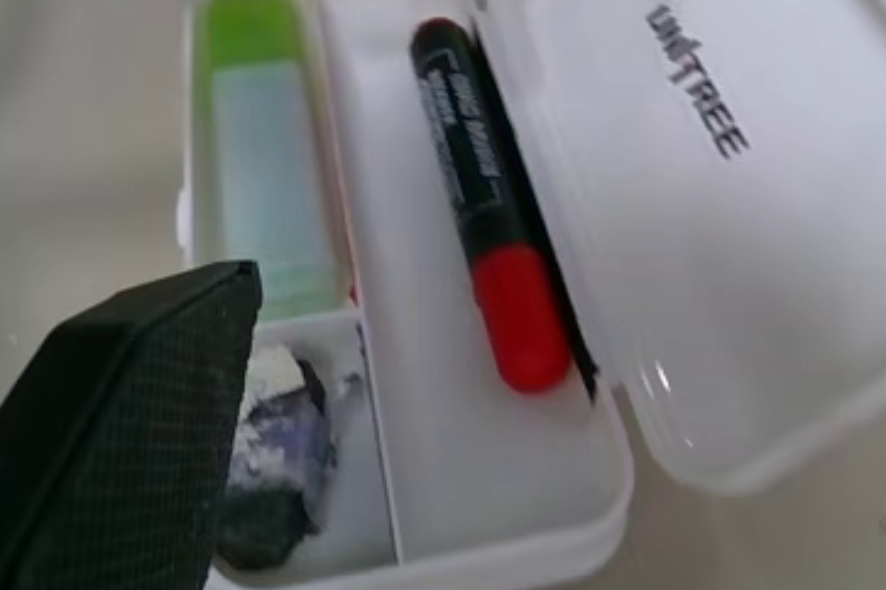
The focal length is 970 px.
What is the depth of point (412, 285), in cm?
25.0
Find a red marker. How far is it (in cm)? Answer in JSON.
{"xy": [483, 199], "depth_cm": 23.9}
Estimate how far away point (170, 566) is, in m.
0.074
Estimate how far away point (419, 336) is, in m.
0.238
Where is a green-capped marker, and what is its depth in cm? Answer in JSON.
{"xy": [265, 148], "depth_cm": 25.6}
